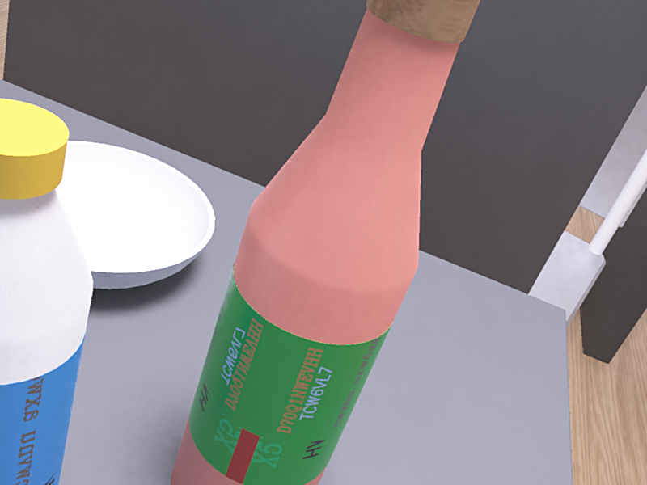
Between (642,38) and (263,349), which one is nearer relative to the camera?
(263,349)

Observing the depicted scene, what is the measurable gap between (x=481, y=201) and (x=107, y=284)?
1.333 feet

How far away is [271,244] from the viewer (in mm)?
237

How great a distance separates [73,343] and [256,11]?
1.621ft

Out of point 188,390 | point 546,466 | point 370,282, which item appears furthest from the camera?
point 546,466

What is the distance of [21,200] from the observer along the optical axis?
0.20 m

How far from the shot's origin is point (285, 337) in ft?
0.81

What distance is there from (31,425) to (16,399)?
0.01 metres

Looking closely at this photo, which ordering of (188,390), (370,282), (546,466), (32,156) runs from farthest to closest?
(546,466)
(188,390)
(370,282)
(32,156)

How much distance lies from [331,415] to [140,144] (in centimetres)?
33.9

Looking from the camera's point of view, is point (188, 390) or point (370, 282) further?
point (188, 390)

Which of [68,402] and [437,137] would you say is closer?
[68,402]

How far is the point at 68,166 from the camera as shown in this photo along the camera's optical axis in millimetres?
461

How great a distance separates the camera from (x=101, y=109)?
0.75 m

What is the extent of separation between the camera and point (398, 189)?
0.754 feet

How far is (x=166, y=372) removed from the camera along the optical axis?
37.4 centimetres

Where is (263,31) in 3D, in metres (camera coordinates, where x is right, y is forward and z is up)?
(-0.053, 0.670, 0.187)

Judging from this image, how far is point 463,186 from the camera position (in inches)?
27.20

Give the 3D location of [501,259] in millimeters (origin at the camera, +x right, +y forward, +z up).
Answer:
(168, 716, -16)

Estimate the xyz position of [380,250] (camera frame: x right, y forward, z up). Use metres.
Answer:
(0.018, 0.233, -0.003)

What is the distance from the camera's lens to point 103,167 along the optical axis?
1.543 ft

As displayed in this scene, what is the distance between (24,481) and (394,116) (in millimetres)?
165

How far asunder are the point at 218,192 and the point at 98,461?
0.803ft
